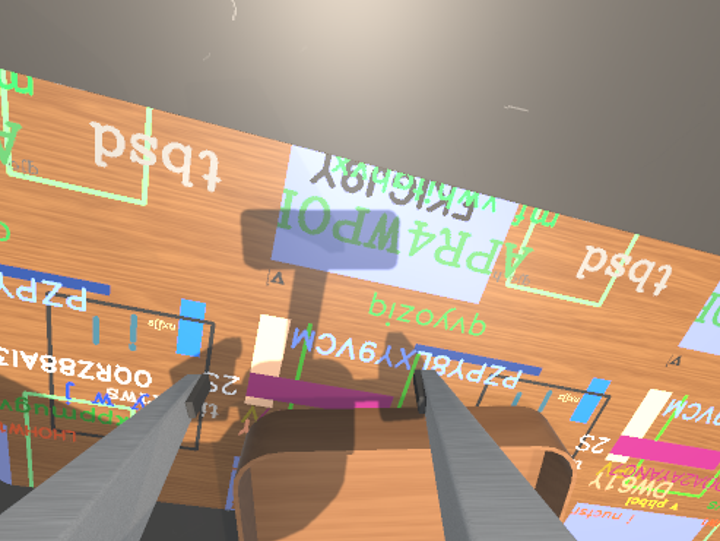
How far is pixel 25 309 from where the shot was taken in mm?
197

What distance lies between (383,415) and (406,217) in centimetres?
11.4

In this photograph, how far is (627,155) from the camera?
184 millimetres

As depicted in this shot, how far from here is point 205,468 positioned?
242mm

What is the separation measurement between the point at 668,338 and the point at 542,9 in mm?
186

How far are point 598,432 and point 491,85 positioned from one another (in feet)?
0.713

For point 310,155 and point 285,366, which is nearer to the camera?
point 310,155

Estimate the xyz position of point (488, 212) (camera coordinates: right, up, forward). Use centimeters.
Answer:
(6.1, 2.7, 19.0)

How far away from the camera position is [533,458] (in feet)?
0.819

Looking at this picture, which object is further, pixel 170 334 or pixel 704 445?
pixel 704 445

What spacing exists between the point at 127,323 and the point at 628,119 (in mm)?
256

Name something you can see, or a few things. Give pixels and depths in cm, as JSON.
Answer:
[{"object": "tray", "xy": [371, 484], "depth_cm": 25.1}]

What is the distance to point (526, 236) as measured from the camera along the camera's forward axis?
19.5 centimetres

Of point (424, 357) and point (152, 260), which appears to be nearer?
point (152, 260)

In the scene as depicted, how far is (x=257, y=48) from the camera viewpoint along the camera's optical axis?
160 mm

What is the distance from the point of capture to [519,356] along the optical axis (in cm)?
22.3

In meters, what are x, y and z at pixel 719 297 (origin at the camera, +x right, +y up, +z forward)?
(0.195, -0.015, 0.215)

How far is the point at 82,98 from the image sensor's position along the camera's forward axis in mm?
163
